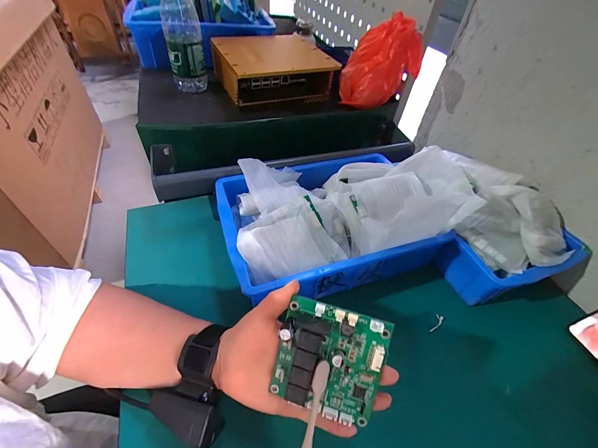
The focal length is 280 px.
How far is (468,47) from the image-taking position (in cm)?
47.1

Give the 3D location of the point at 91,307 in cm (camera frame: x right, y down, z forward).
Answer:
(-21.3, 8.6, 28.8)

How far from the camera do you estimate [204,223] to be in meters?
0.477

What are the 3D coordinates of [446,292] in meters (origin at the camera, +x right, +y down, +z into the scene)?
(0.211, 0.098, 0.402)

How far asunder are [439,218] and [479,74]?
31.3 cm

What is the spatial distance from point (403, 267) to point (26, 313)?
427mm

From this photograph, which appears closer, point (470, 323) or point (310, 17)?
point (470, 323)

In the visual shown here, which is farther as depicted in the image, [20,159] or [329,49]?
[20,159]

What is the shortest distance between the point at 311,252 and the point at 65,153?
143.1 cm

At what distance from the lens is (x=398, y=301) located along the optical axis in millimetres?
388

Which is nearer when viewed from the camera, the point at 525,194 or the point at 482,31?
the point at 525,194

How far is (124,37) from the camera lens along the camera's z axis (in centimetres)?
216.2

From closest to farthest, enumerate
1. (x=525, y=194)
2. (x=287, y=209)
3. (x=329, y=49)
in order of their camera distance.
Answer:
(x=287, y=209), (x=525, y=194), (x=329, y=49)

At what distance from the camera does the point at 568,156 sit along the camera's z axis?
38.3 cm

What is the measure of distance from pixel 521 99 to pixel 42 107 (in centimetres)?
148.3

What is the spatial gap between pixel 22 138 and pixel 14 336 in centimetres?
103.1

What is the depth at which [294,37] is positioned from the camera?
0.579 meters

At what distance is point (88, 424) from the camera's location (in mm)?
396

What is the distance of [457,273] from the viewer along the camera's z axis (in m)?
0.393

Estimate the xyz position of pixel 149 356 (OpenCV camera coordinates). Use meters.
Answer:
(-0.142, 0.126, 0.266)

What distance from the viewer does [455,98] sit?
0.514 meters

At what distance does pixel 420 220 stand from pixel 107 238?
1.683m

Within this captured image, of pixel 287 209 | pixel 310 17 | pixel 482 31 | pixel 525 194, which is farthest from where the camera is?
pixel 310 17
